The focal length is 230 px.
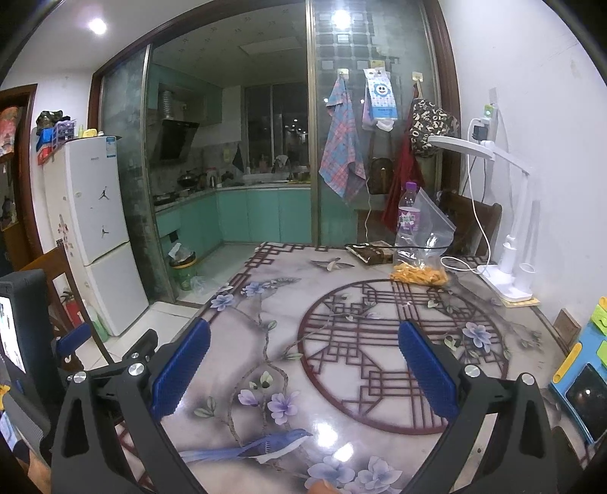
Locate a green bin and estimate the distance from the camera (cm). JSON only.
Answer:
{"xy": [184, 272], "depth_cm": 188.8}

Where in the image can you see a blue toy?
(584, 380)

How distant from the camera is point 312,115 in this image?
1048 millimetres

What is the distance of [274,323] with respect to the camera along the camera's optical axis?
45.0 centimetres

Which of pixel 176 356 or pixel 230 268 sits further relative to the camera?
pixel 230 268

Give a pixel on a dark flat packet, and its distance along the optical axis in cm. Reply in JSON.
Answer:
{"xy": [370, 250], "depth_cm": 70.7}

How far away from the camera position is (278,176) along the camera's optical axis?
3.007 metres

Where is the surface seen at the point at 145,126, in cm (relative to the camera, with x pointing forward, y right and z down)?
(122.5, -116.6, -95.7)

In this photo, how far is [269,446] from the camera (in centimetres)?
21.7

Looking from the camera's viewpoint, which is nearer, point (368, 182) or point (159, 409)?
point (159, 409)

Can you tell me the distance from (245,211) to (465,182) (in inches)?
96.70

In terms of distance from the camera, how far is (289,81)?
264.0 cm

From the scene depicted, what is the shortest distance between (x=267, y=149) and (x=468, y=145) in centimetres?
311.7

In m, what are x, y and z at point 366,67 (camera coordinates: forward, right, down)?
(0.903, 0.331, -0.996)

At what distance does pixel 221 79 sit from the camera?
236.3 cm

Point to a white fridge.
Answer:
(99, 227)

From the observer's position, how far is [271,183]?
9.184ft

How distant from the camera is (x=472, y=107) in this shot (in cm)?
69.7

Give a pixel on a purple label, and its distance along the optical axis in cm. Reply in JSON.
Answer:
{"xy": [408, 216], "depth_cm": 57.7}

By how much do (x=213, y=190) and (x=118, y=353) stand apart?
2.147 meters

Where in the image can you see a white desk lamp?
(507,260)

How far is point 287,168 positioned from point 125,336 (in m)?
2.697

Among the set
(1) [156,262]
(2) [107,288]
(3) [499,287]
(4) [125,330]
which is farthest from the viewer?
(1) [156,262]
